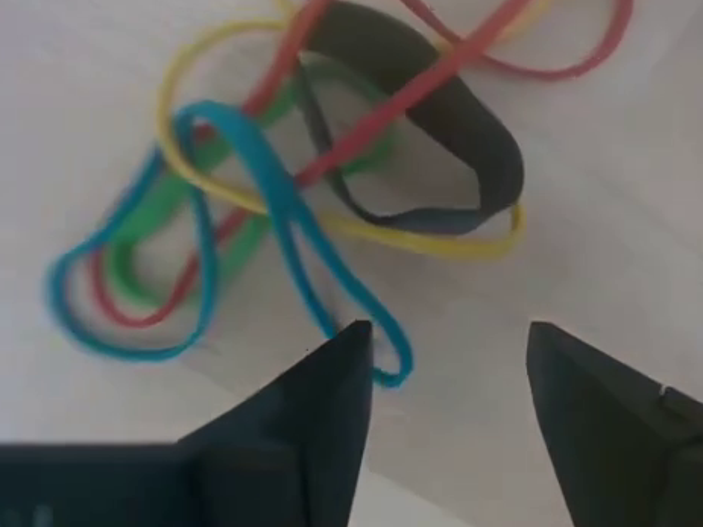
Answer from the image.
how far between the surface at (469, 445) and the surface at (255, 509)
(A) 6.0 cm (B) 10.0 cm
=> (B) 10.0 cm
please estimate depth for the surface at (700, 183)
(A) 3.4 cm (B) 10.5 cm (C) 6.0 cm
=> (B) 10.5 cm
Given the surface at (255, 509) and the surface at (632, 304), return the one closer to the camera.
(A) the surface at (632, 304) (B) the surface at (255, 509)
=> (B) the surface at (255, 509)
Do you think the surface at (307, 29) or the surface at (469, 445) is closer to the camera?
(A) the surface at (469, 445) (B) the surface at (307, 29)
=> (B) the surface at (307, 29)
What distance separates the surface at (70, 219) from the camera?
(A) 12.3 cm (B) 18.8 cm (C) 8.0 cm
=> (A) 12.3 cm
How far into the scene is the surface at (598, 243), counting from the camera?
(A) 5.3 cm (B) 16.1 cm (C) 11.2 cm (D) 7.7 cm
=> (C) 11.2 cm
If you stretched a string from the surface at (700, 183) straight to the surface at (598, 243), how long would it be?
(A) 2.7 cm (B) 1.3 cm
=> (A) 2.7 cm
